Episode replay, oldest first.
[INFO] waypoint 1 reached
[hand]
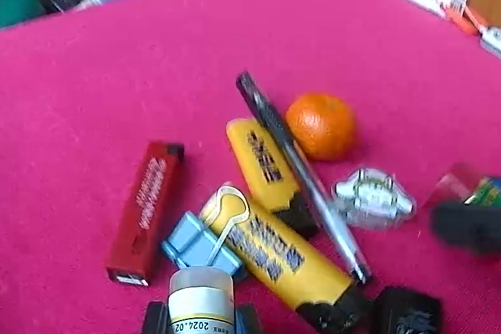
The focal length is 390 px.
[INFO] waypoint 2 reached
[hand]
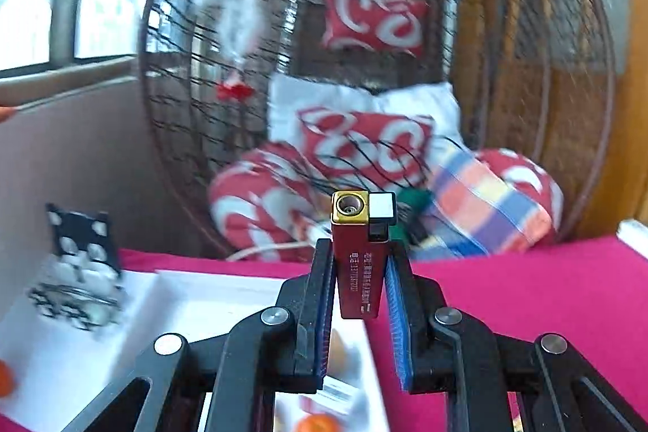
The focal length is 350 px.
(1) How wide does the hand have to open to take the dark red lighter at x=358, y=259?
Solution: 1.7 centimeters
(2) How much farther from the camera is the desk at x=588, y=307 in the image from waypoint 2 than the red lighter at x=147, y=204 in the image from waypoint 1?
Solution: 26.0 centimeters
